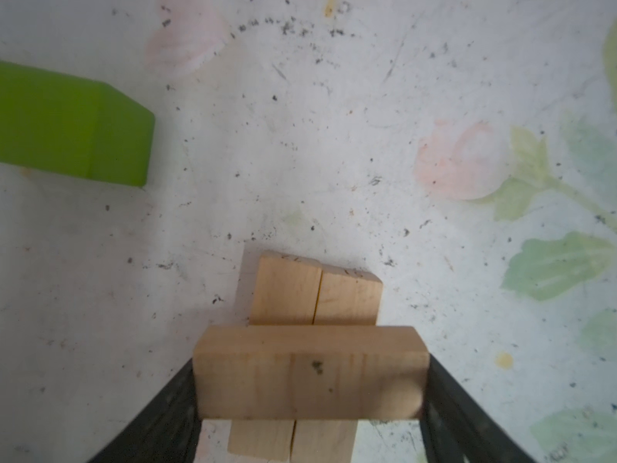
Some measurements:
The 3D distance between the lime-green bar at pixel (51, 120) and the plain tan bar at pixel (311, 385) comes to 4.4 inches.
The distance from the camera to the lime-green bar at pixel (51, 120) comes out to 3.2 inches.
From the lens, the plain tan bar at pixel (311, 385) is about 3.3 inches away.
